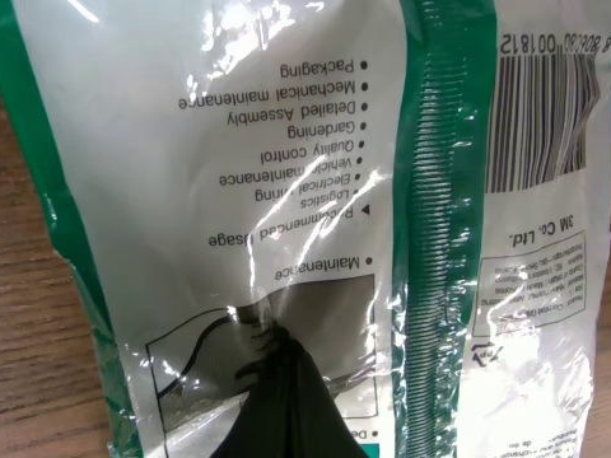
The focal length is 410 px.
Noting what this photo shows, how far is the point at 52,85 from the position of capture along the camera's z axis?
0.07 m

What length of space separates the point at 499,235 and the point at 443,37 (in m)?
0.05

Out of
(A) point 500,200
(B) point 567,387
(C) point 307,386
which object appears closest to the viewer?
(C) point 307,386

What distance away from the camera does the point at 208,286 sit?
0.08 metres

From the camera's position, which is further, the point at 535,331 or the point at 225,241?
the point at 535,331

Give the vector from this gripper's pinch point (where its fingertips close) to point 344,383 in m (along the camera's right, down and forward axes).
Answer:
(0.013, 0.003, 0.002)

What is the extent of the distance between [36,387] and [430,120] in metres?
0.10

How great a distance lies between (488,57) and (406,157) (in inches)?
1.07

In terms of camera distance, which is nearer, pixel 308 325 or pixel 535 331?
pixel 308 325

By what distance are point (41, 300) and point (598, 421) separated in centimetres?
20.0

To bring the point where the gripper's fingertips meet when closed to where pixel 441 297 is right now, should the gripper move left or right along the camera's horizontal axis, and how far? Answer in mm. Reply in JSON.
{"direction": "right", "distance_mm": 37}

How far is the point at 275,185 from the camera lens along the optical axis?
8.4cm

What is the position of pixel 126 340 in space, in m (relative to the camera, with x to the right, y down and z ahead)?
(-0.036, 0.022, 0.082)

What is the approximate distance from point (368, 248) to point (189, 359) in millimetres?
45

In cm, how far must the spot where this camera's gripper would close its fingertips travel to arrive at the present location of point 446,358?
4.1

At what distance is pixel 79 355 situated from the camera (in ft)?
0.27

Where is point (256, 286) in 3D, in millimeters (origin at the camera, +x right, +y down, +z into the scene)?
(-10, 12, 87)

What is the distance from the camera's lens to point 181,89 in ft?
0.24

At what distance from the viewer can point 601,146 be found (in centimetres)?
11.5

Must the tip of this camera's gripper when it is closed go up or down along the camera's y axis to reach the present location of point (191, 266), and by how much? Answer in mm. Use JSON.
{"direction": "up", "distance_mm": 26}

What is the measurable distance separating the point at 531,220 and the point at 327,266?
53mm

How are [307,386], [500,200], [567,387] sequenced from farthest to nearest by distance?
1. [567,387]
2. [500,200]
3. [307,386]

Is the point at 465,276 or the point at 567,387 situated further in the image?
the point at 567,387

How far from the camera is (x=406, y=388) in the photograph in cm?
10.4

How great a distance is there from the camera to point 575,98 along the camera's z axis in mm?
103

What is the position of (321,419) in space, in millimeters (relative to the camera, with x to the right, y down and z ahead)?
(3, 31, 66)

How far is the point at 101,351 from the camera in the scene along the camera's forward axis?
0.08 meters
